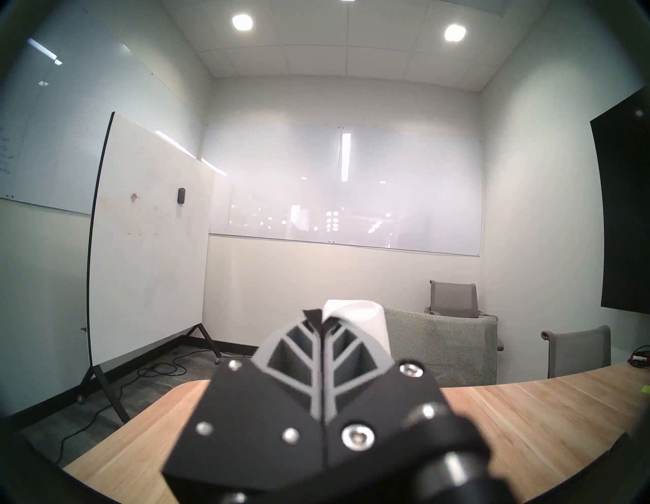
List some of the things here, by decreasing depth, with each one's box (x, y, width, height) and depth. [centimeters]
- rolling whiteboard: [203, 122, 279, 134]; 238.5 cm
- gray mesh chair: [427, 280, 77, 71]; 212.8 cm
- black cable: [54, 350, 181, 115]; 177.7 cm
- rolling whiteboard: [88, 114, 126, 251]; 156.8 cm
- striped fabric chair: [384, 307, 113, 80]; 80.2 cm

